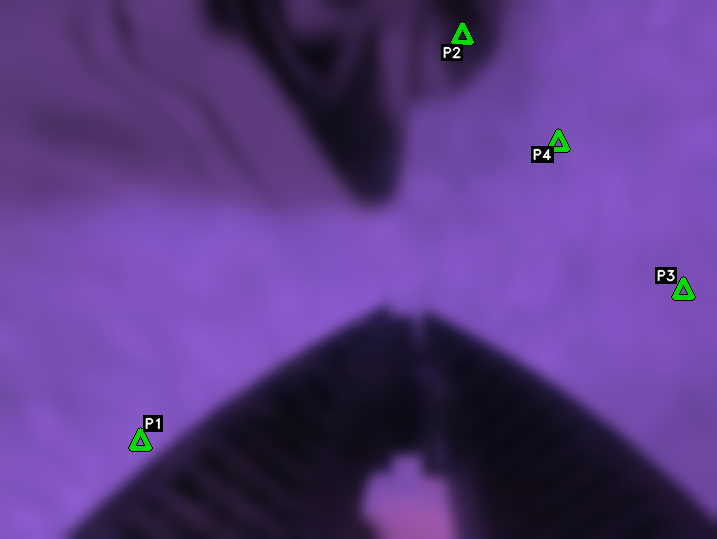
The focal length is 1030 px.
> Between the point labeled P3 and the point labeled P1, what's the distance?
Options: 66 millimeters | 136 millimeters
136 millimeters
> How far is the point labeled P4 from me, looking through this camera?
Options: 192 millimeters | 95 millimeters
192 millimeters
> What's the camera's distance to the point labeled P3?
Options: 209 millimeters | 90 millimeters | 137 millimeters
209 millimeters
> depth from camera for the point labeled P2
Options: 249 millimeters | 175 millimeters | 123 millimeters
175 millimeters
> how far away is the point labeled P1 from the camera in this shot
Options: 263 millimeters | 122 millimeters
263 millimeters
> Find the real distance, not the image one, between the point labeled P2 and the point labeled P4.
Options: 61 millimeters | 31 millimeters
31 millimeters
